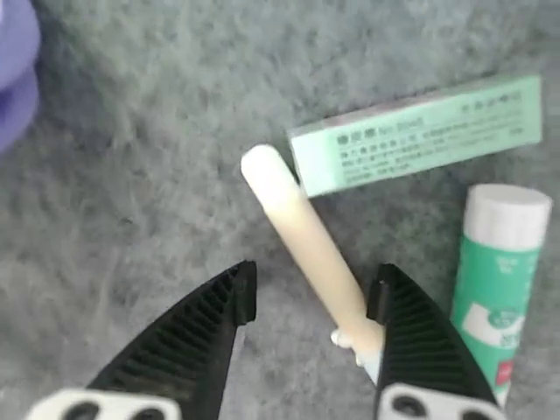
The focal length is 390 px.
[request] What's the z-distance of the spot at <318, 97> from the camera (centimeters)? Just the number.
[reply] 11.0
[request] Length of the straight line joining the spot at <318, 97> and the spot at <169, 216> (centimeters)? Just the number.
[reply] 5.5
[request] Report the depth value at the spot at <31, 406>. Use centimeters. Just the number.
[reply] 13.3
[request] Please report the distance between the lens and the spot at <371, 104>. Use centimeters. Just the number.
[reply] 11.1
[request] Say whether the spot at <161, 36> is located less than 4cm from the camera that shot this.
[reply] no
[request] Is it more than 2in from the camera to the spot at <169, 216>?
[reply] yes
